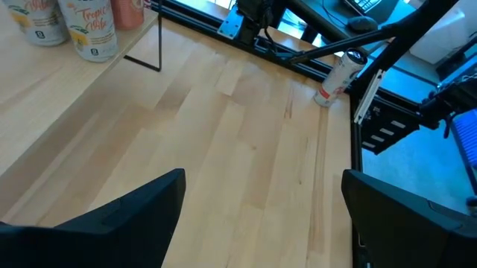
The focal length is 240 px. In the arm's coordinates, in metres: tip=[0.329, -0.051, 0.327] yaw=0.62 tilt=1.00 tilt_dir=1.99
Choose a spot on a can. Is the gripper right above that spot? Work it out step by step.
Can: at (88, 14)
Where the gripper would land: below the image
Offset right in the image ~ -0.175 m
Offset up in the image ~ 0.243 m
Image right, in the arm's axes = (cos(yaw), sin(yaw)) = (cos(0.62), sin(0.62)) = (0.814, 0.581)
Image up, in the arm's axes = (-sin(yaw), cos(yaw)) = (-0.581, 0.814)
Move = offset right * image right + offset up * image up = -0.175 * (0.814, 0.581) + 0.243 * (-0.581, 0.814) = (-0.284, 0.096) m
Target = tip + move = (0.329, -0.051) + (-0.284, 0.096) = (0.045, 0.045) m
Distance to move = sqrt((-0.284)**2 + 0.096**2) = 0.300 m
Lined up (within 0.02 m)? 0.300 >= 0.02, so no
